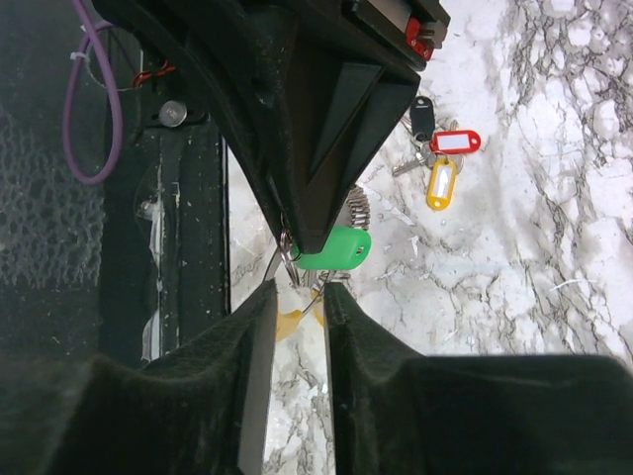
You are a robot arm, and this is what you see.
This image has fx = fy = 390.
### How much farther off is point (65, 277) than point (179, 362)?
about 31.5 centimetres

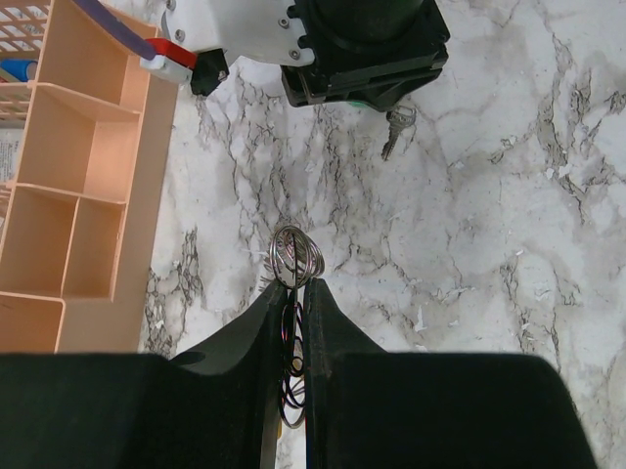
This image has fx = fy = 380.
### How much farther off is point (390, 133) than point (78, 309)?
about 5.3 centimetres

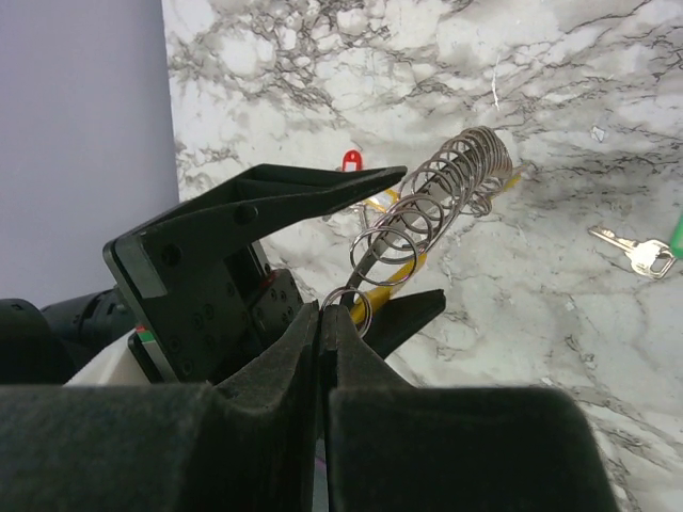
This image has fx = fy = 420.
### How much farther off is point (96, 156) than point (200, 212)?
about 49.4 centimetres

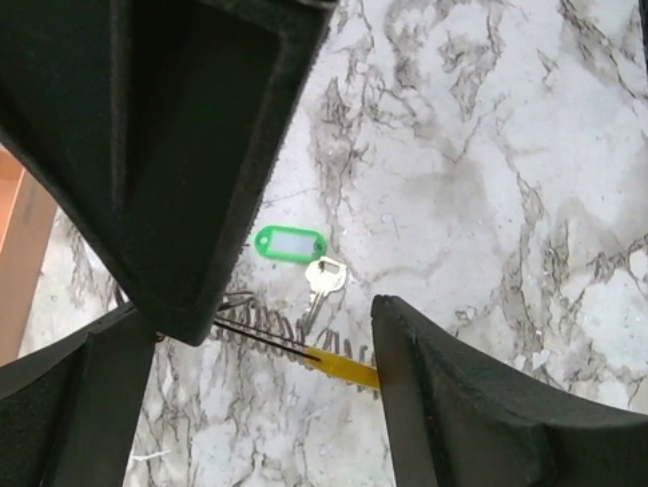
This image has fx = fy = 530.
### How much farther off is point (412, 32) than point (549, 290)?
about 7.4 centimetres

